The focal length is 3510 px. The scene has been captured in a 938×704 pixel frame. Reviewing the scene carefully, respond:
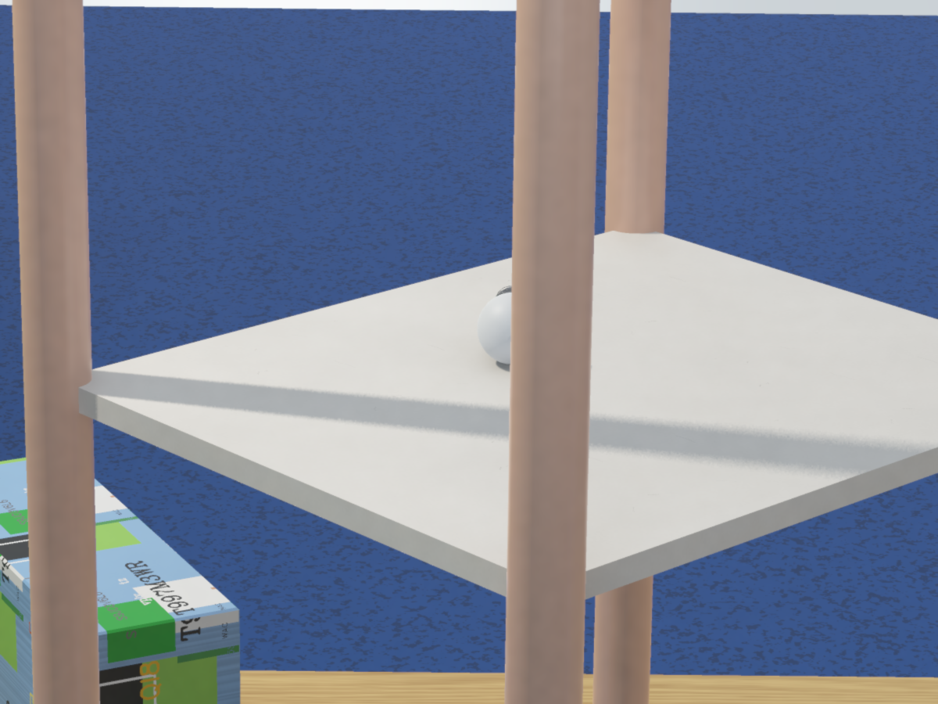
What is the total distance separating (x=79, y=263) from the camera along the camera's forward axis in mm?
1048

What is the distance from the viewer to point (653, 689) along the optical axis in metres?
1.647

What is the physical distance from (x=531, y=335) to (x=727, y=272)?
299 millimetres

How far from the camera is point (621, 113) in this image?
120.5 centimetres

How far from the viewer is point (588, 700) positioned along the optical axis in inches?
64.33

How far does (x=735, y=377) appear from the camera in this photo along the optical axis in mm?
1075

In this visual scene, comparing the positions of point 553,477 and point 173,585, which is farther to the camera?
point 173,585

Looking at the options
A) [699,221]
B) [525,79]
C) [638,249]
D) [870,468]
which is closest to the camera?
[525,79]

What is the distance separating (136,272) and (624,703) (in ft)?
10.018

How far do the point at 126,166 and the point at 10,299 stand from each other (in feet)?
1.937

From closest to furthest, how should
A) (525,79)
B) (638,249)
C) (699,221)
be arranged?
(525,79), (638,249), (699,221)

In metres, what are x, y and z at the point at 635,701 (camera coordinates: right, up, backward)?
(0.061, -0.127, -1.276)

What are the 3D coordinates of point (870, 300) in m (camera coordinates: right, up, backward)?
(0.132, 0.017, -1.149)

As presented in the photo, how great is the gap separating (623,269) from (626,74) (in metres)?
0.071

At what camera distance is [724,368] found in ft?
3.555

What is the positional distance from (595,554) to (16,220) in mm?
3605

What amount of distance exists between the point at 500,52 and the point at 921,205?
0.968m

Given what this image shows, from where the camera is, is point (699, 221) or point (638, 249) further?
point (699, 221)

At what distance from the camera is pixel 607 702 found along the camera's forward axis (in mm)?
1276

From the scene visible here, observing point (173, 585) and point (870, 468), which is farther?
point (173, 585)

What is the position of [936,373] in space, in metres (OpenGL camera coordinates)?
(0.144, -0.007, -1.081)

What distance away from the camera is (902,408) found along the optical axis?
3.446 feet

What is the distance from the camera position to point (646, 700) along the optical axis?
1.280 meters
